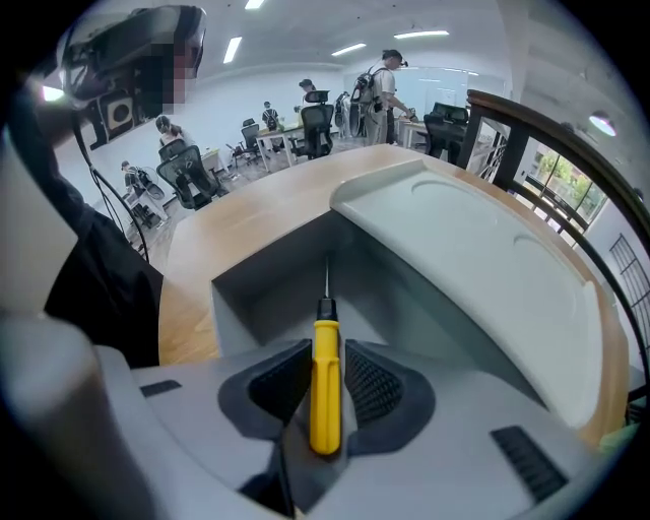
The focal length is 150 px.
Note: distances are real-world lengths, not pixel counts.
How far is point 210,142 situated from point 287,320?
5.056 meters

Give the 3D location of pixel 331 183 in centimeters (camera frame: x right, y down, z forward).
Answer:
(1.0, -17.7, 31.5)

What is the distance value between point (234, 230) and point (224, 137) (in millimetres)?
4830

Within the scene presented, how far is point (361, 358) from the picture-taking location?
3.25 inches

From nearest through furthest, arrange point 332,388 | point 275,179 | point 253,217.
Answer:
point 332,388 < point 253,217 < point 275,179

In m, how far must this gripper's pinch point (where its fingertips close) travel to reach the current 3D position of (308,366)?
0.024

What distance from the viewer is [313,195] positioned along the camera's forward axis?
28.8 centimetres

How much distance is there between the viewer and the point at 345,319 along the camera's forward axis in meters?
0.132

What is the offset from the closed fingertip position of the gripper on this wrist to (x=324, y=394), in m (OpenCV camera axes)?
(0.005, 0.045, -0.013)

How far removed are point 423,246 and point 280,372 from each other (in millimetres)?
113

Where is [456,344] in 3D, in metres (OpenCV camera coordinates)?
(0.109, 0.069, 0.097)

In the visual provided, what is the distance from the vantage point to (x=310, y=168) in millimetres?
403

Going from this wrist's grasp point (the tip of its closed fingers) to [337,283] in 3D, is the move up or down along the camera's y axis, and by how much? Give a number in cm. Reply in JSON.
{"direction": "up", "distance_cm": 3.2}

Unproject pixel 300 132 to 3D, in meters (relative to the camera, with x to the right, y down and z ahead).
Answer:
(-0.370, -1.807, 1.720)

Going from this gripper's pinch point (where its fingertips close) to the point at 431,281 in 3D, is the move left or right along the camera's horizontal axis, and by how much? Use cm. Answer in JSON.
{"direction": "right", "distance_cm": 6.7}

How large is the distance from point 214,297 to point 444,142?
7.100 ft

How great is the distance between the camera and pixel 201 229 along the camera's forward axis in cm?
27.8

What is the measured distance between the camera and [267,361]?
0.071 m

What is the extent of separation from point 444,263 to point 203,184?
2.135 meters

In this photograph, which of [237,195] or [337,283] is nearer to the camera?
[337,283]

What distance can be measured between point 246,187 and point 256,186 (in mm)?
39

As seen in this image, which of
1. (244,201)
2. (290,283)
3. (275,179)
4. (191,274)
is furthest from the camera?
(275,179)

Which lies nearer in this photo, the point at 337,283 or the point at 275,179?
the point at 337,283

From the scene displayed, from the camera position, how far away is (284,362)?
75 millimetres

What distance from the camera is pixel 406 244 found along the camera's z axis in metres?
0.092

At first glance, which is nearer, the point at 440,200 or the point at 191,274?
the point at 440,200

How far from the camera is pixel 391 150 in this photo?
468 mm
